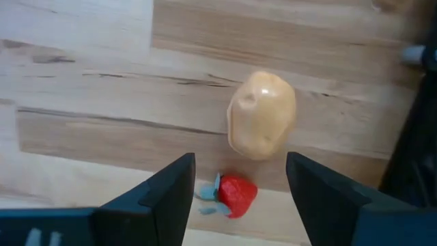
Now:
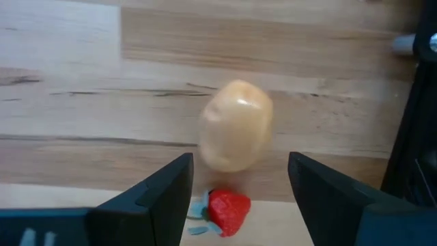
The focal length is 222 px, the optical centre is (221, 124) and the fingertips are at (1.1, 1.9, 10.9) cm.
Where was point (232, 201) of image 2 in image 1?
[241, 186]
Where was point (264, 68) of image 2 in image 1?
[280, 66]
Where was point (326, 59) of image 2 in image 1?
[338, 62]
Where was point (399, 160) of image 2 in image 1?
[398, 162]
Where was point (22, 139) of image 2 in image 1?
[52, 113]
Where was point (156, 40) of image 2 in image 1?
[183, 32]
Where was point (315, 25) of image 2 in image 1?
[330, 30]
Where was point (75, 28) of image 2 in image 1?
[111, 15]
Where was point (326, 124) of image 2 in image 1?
[334, 122]
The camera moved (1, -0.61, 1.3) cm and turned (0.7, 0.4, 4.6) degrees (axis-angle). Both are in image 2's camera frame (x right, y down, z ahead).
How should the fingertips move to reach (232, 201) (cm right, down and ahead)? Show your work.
Match in image 1: (241, 186)
Lens distortion: small
With the camera's turn undone = (241, 186) rotated by (-0.7, -0.4, -4.6) degrees = (245, 187)
Parallax in y = 187 - 201 = -14 px
Pixels from centre = 187 - 124 = 63 px
Depth = (focal length × move down - pixels from centre × move ahead) / parallax = (222 × (-0.61) - 63 × 1.3) / (-14) = (-135.42 - 81.9) / (-14) = -217.32 / (-14) = 15.5 cm
Right of the camera = (x - centre x) × depth / focal length = (232 - 221) × 15.5 / 222 = 0.8 cm
Down from the camera = (y - centre y) × depth / focal length = (201 - 124) × 15.5 / 222 = 5.4 cm
Offset = (right, down, depth) - fingertips = (0.8, 5.4, 15.5) - (1.1, 1.9, 10.9) = (-0.3, 3.5, 4.6) cm
Would the fingertips close on that exact spot? no
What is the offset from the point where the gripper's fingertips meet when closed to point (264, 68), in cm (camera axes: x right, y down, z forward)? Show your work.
Match in image 1: (280, 66)
Lens distortion: small
With the camera's turn undone = (280, 66) rotated by (-0.7, -0.4, -4.6) degrees = (273, 65)
Parallax in x = 273 - 264 = 9 px, too small to triangulate
Estimated depth ≈ 15.1 cm
Right of the camera = (x - centre x) × depth / focal length = (264 - 221) × 15.1 / 222 = 2.9 cm
Down from the camera = (y - centre y) × depth / focal length = (68 - 124) × 15.1 / 222 = -3.8 cm
Offset = (right, down, depth) - fingertips = (2.9, -3.8, 15.1) - (1.1, 1.9, 10.9) = (1.8, -5.7, 4.2) cm
Would the fingertips close on that exact spot? no
